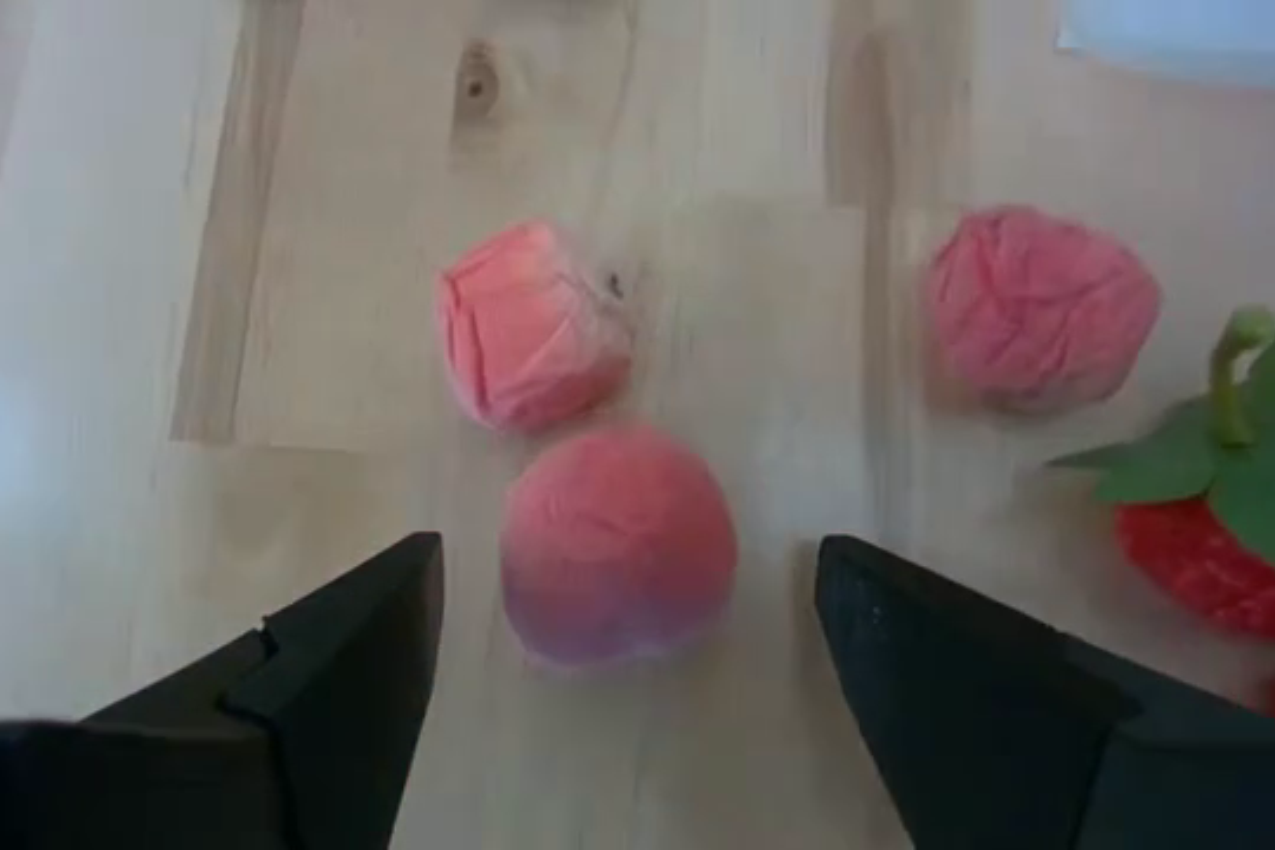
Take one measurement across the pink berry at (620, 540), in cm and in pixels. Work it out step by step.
True size ≈ 3.1 cm
Endpoints: (500, 562), (730, 521)
Apparent size = sqrt((730 - 500)^2 + (562 - 521)^2) = 234 px
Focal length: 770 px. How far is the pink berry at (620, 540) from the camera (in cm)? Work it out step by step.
Depth = focal length * true size / apparent size = 770 * 3.1 / 234 = 10.2 cm
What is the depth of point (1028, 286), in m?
0.104
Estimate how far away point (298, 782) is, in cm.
6.2
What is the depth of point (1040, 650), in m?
0.071
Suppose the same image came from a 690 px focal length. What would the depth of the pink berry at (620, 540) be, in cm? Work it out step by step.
Depth = focal length * true size / apparent size = 690 * 3.1 / 234 = 9.1 cm
